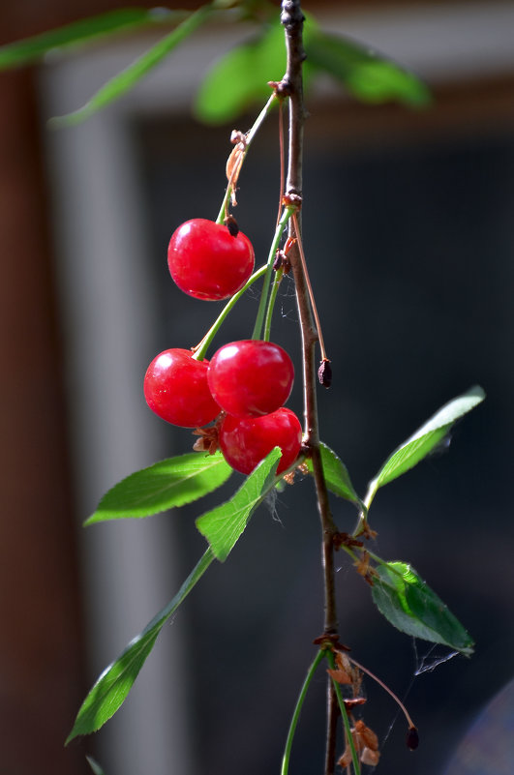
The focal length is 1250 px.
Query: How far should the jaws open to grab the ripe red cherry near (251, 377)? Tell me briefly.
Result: About 18 millimetres.
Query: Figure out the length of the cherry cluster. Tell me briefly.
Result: Around 57 millimetres long.
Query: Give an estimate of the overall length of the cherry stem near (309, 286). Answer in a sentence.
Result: I'd put the cherry stem near (309, 286) at 31 millimetres.
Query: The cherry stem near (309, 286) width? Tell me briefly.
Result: About 1 millimetre across.
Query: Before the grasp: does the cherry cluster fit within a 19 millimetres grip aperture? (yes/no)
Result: no
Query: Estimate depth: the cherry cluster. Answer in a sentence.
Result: The camera is 265 millimetres from the cherry cluster.
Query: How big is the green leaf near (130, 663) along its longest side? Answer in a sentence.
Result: I make the green leaf near (130, 663) about 53 millimetres.
